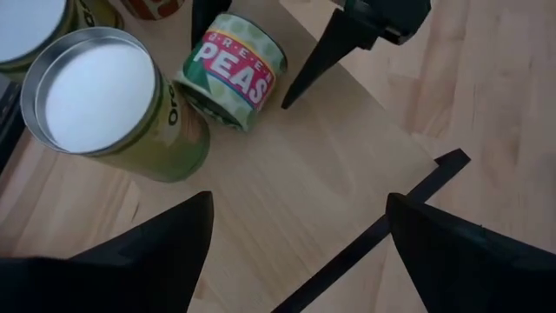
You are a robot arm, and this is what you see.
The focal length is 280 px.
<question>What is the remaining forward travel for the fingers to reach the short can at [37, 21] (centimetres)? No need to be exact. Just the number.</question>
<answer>6</answer>
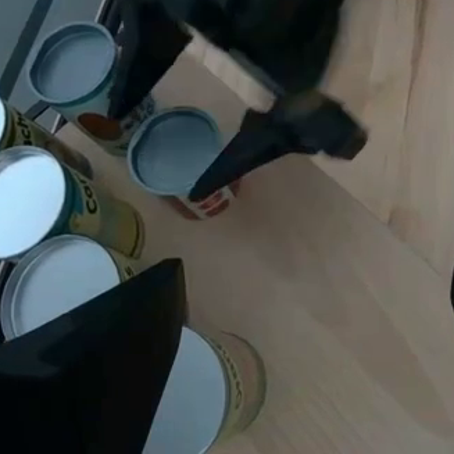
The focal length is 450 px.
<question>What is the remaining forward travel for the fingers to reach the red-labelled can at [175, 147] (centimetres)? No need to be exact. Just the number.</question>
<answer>19</answer>
